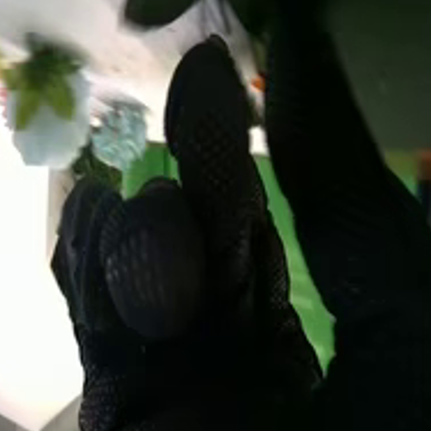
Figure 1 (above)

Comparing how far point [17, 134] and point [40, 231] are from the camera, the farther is point [40, 231].
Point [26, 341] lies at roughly 2.62m from the camera.
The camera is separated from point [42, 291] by 2.59m.
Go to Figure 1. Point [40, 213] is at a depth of 2.56m.
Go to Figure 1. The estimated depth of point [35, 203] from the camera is 2.56m.
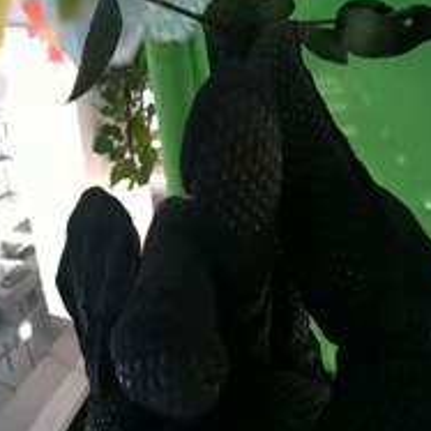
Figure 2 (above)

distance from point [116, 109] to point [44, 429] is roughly 1.94m
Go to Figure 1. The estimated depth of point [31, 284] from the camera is 2.60m.
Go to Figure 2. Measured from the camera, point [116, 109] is 2.71m away.
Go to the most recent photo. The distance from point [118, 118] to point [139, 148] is 0.28m.
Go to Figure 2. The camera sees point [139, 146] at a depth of 2.83m.
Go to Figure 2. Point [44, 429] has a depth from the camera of 2.45m.
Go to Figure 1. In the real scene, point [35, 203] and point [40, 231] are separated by 0.17m, point to point.
